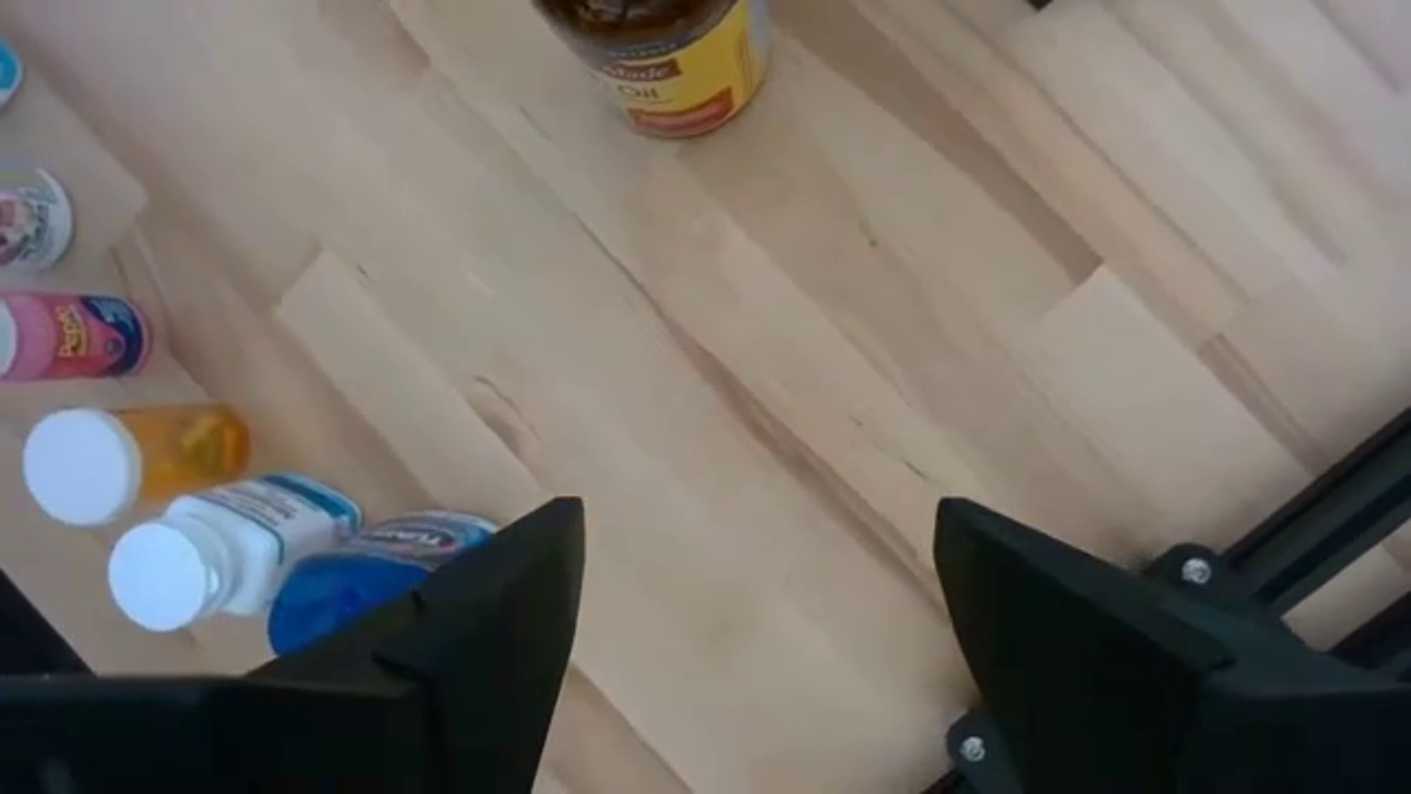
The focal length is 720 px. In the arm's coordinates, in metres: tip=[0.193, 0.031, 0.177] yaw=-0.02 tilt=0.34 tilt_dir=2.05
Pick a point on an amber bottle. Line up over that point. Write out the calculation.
Amber bottle: at (660, 54)
Where the gripper would land: (803, 415)
Offset right in the picture ≈ -0.040 m
Offset up in the picture ≈ 0.113 m
Picture right, in the arm's axes = (cos(yaw), sin(yaw)) = (cos(-0.02), sin(-0.02)) = (1.000, -0.020)
Picture up, in the arm's axes = (-sin(yaw), cos(yaw)) = (0.020, 1.000)
Move = offset right · picture right + offset up · picture up = -0.040 · (1.000, -0.020) + 0.113 · (0.020, 1.000) = (-0.038, 0.114) m
New position = tip + move = (0.193, 0.031) + (-0.038, 0.114) = (0.155, 0.145) m
Distance to move = √((-0.038)² + 0.114²) = 0.120 m
Already lined up (within 0.02 m)? 0.120 ≥ 0.02, so no
